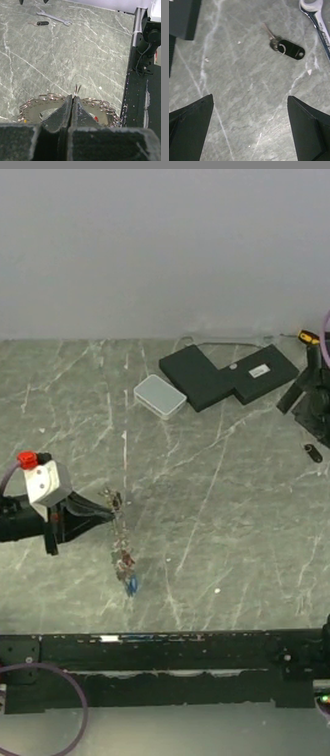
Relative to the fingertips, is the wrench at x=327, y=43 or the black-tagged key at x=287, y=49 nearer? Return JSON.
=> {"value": "black-tagged key"}
